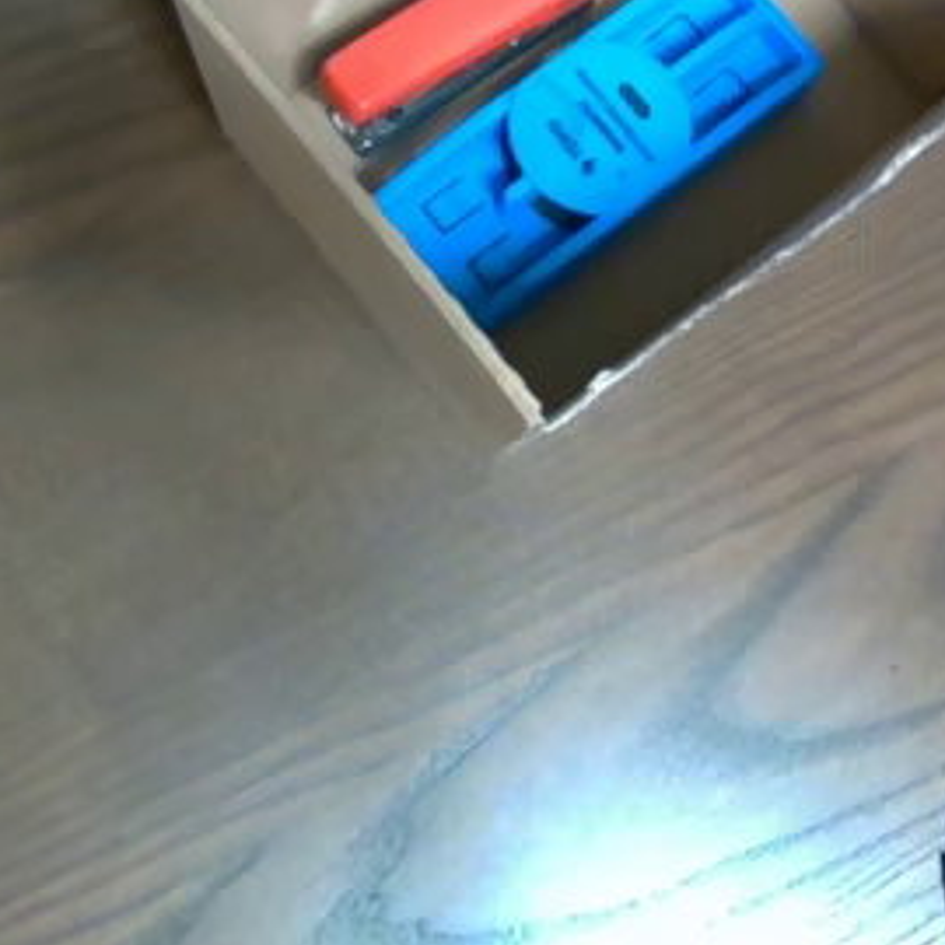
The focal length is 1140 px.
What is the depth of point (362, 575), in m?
0.341
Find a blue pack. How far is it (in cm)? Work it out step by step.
Position in the image: (684, 68)
Edges: (548, 65), (653, 200)
Span in pixels = √((653 − 548)² + (200 − 65)²) = 171 px
True span ≈ 5.1 cm
Depth = focal length × true span / span in pixels = 1140 × 5.1 / 171 = 34.0 cm
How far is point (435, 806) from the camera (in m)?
0.332
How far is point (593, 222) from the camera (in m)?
0.331
